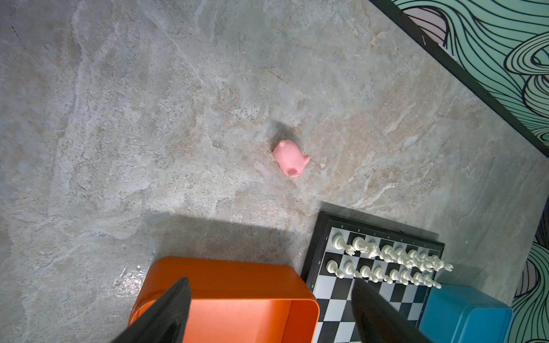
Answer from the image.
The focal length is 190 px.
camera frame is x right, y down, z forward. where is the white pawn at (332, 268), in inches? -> (3.3, 4.5, 10.2)
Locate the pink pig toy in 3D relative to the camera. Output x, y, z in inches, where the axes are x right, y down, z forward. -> (0.9, -0.7, 8.5)
